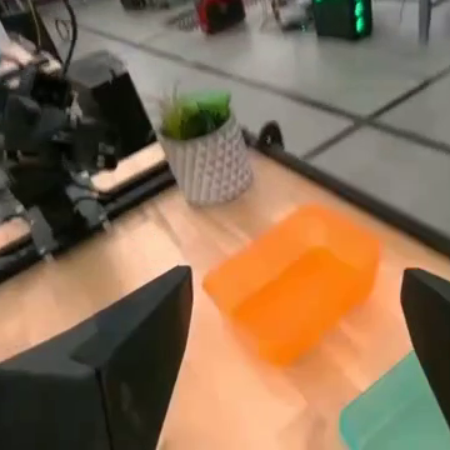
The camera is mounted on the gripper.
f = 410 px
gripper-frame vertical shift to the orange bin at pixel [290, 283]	203 millimeters down
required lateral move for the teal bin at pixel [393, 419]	right
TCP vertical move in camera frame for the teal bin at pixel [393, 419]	down
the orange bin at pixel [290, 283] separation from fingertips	426 millimeters
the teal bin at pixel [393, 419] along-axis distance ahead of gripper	193 millimeters
